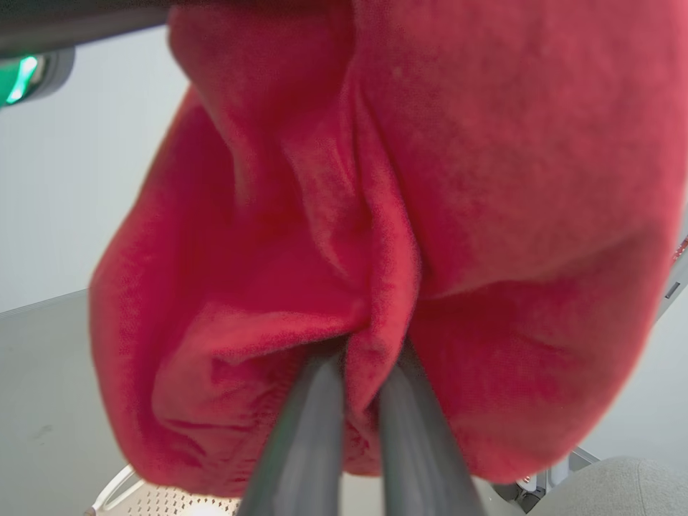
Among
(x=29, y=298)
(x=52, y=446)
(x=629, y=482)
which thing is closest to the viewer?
(x=629, y=482)

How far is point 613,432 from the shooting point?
28.86 inches

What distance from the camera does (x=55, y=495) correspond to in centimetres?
47.9

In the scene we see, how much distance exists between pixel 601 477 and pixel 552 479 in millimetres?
302

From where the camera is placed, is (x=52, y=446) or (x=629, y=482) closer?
(x=629, y=482)

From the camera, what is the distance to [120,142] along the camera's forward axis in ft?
2.14

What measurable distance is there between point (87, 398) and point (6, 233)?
313 millimetres

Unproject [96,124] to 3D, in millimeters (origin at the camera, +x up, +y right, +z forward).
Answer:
(234, -434, 604)

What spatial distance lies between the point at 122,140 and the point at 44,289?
0.32m

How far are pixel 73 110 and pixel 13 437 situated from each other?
528 millimetres

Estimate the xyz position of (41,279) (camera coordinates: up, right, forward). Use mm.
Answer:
(-41, -568, 645)

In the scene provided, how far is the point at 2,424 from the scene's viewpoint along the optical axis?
53.4cm

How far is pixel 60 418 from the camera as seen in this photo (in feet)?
1.88

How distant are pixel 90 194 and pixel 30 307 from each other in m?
0.24

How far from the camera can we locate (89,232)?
2.246ft

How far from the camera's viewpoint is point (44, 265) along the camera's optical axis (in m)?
0.64

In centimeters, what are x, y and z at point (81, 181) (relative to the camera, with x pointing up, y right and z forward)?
(13.9, -47.7, 62.8)

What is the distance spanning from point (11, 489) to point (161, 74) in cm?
70.9

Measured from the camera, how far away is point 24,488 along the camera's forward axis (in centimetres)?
47.2

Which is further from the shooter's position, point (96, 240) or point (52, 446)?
point (96, 240)

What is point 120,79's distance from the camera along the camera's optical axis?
1.969 feet

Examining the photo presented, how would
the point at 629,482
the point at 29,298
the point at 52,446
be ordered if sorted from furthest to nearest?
the point at 29,298 → the point at 52,446 → the point at 629,482

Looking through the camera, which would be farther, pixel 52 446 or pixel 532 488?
pixel 532 488
